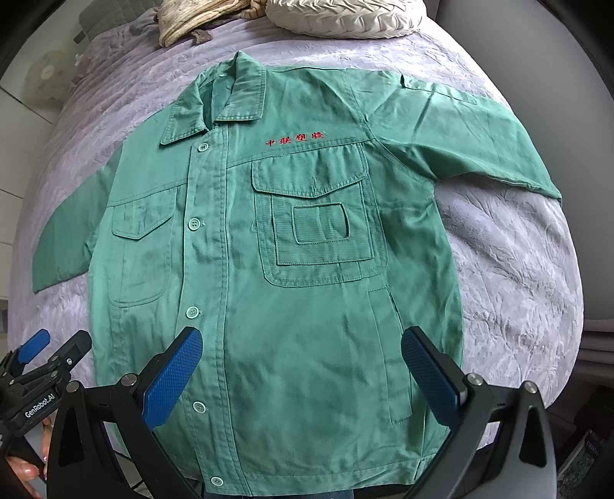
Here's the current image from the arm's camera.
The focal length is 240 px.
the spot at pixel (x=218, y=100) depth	285 mm
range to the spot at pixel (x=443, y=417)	62 mm
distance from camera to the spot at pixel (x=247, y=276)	238 mm
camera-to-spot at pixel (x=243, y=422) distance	190 mm
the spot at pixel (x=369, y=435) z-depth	174 mm
